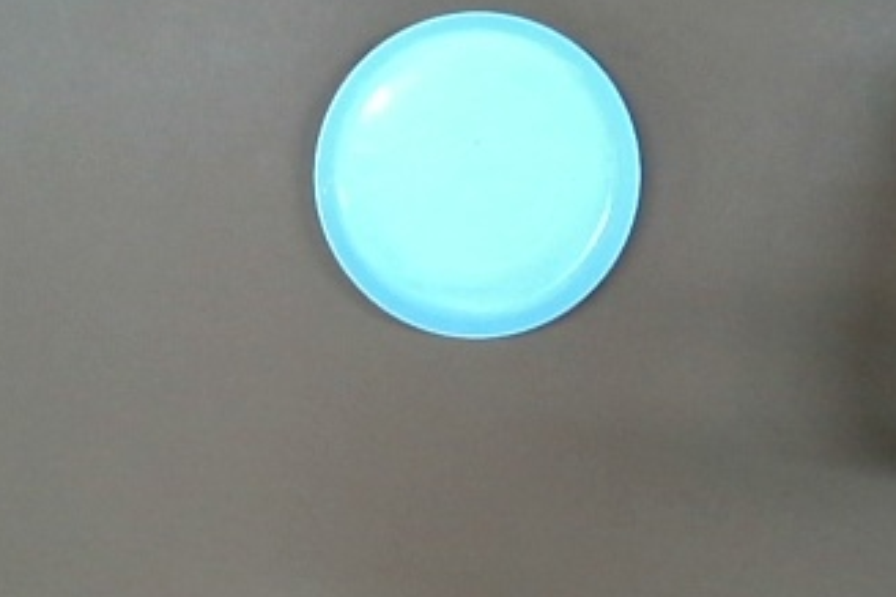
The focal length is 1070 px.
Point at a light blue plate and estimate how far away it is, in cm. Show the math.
Position in the image: (480, 157)
Endpoints: (362, 290), (592, 60)
Span in the image = √((592 - 362)² + (290 - 60)²) = 325 px
Real span ≈ 18.6 cm
Distance = focal length · real span / span in the image = 1070 · 18.6 / 325 = 61.2 cm
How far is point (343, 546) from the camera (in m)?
0.653
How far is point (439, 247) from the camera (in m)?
0.623
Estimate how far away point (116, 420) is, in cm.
64.8
